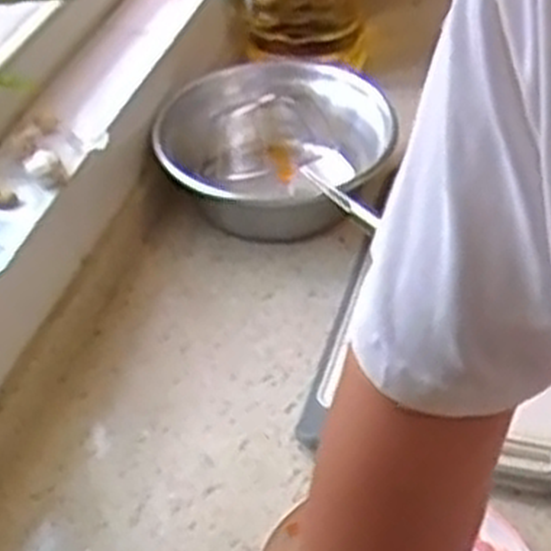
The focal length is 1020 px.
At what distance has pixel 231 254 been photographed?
106.3 cm

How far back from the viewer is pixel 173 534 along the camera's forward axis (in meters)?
0.80

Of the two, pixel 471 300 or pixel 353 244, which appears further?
pixel 353 244

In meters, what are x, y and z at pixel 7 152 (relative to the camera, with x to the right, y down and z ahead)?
(-0.262, -0.120, 0.989)

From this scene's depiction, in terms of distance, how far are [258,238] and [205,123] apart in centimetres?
15.2

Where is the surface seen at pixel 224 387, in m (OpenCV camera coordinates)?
(-0.047, 0.101, 0.919)

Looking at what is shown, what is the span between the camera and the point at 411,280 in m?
0.43

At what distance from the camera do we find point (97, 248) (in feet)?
3.32

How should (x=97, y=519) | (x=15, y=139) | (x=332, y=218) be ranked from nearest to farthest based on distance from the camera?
(x=97, y=519) → (x=15, y=139) → (x=332, y=218)

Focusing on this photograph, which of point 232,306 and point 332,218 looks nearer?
point 232,306

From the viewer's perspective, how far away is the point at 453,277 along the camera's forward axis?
408mm

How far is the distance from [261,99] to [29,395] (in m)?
0.43

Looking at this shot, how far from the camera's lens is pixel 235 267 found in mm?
1049

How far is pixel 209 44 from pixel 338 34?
0.16 metres

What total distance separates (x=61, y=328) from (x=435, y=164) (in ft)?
1.96

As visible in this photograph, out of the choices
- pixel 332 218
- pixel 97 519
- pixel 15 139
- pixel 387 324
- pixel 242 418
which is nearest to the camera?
pixel 387 324

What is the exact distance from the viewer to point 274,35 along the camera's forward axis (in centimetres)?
126.8

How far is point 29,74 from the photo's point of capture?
1.02m

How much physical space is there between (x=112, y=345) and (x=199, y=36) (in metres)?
0.43

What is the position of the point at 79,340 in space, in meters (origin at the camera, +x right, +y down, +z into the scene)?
(-0.184, 0.061, 0.949)

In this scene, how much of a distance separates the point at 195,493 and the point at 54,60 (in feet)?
1.63

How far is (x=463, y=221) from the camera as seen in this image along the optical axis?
1.293 feet

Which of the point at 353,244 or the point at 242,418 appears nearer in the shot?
the point at 242,418
